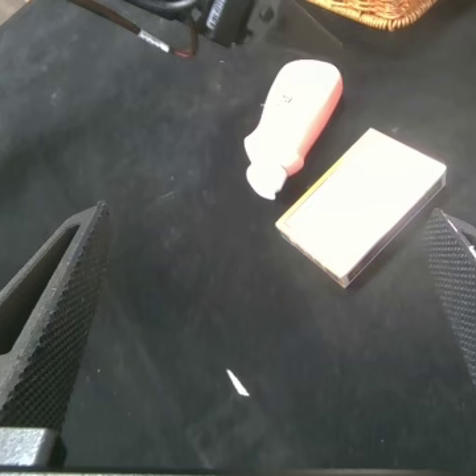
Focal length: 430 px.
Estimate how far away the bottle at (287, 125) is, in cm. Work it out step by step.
Physical size ≈ 4.7 cm
Edge pixels: (262, 113), (315, 140)
Size in the image = √((315 - 262)² + (140 - 113)²) = 59 px
Depth = focal length · physical size / size in the image = 430 · 4.7 / 59 = 34.3 cm
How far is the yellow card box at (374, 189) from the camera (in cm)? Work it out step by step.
Physical size ≈ 9.7 cm
Edge pixels: (309, 257), (414, 149)
Size in the image = √((414 - 309)² + (257 - 149)²) = 151 px
Depth = focal length · physical size / size in the image = 430 · 9.7 / 151 = 27.6 cm
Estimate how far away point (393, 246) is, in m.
0.270
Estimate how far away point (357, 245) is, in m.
0.262
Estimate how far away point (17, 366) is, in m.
0.078
